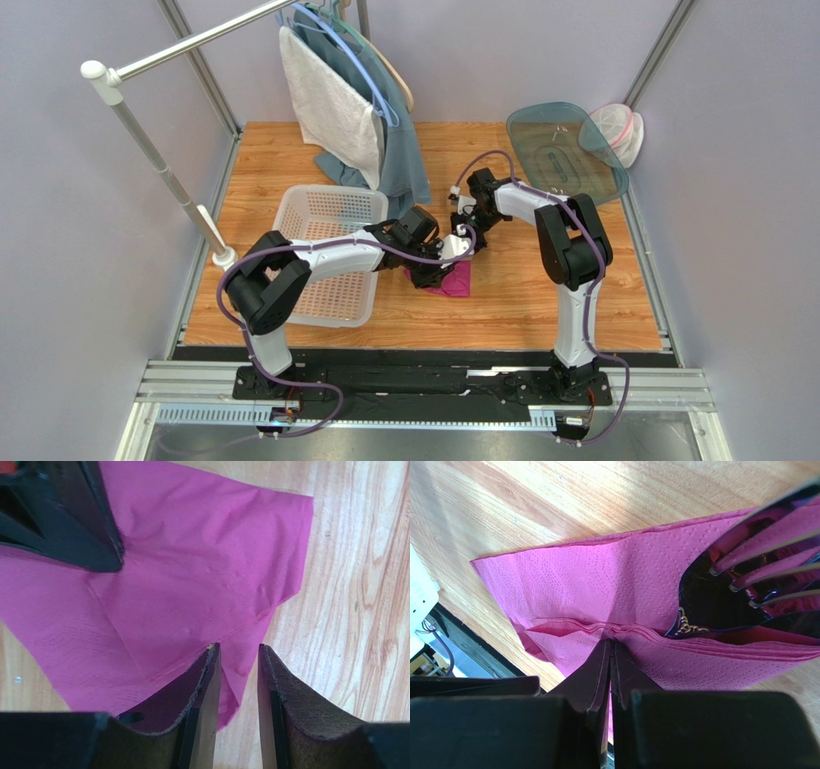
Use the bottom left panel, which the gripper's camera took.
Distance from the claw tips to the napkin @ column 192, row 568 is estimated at 5 cm.
